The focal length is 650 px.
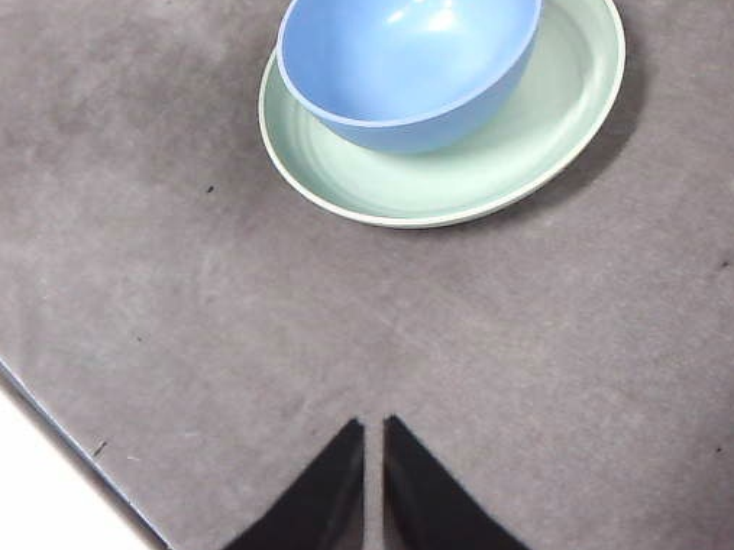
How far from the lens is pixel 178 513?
1.023ft

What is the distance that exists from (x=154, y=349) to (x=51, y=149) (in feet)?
0.607

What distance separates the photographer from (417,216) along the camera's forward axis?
329mm

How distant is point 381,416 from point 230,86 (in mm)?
248

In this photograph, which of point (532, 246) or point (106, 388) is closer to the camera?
point (532, 246)

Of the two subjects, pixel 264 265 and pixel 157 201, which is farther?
pixel 157 201

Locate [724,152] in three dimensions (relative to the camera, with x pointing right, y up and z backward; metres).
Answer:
(0.174, 0.060, -0.320)

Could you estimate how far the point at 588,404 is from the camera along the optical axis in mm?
284

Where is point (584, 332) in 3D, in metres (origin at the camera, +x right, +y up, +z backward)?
(0.099, -0.026, -0.298)

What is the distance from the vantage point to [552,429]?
28.4 centimetres

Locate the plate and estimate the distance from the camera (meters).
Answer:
(547, 112), 0.350 meters

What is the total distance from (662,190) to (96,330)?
1.019 ft

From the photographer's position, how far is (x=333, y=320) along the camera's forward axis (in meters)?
0.336

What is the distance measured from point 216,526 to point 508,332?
164 mm

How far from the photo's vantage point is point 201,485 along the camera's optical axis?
315 mm

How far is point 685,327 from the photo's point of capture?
28.8 centimetres

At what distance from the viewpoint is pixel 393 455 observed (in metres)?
0.103

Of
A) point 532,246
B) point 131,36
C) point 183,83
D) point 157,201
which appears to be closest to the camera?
point 532,246
